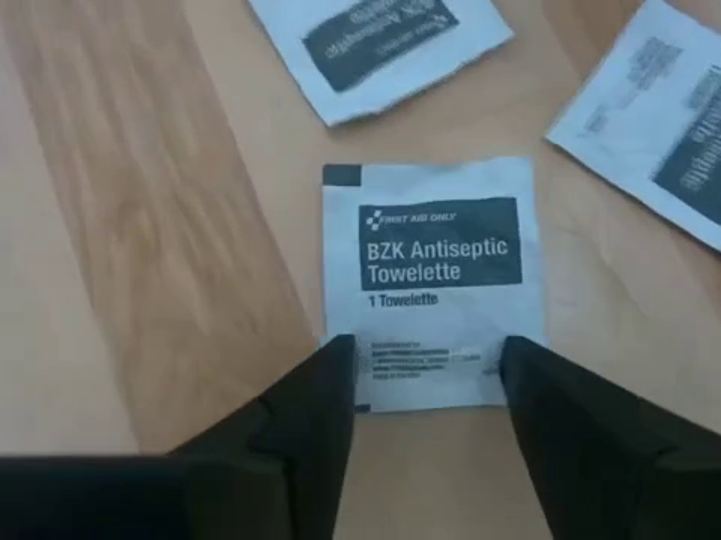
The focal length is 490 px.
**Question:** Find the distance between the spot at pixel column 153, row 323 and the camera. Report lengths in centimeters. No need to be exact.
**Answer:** 11 cm

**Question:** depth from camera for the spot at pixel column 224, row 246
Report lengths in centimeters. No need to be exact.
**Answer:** 12 cm

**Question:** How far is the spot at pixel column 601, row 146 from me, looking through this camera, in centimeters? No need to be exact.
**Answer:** 11 cm

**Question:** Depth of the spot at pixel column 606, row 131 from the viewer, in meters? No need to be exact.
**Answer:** 0.11 m

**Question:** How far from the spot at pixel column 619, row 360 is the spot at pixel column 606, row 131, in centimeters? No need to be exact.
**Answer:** 5 cm

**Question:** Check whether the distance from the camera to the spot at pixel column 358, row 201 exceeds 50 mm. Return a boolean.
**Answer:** true

